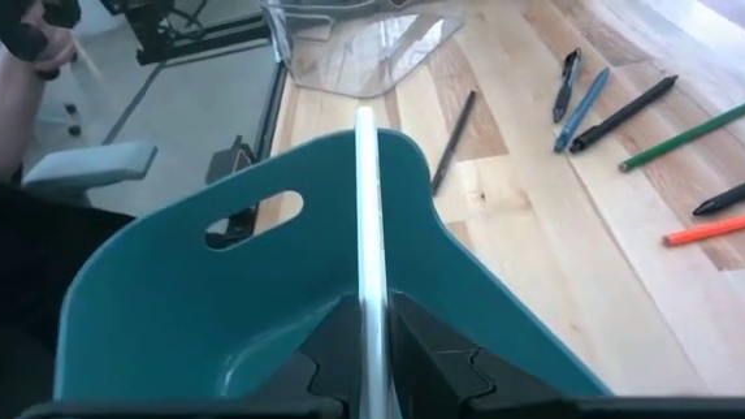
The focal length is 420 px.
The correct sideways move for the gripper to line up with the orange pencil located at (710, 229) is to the right.
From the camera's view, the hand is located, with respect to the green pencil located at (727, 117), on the left.
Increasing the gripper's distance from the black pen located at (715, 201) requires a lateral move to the left.
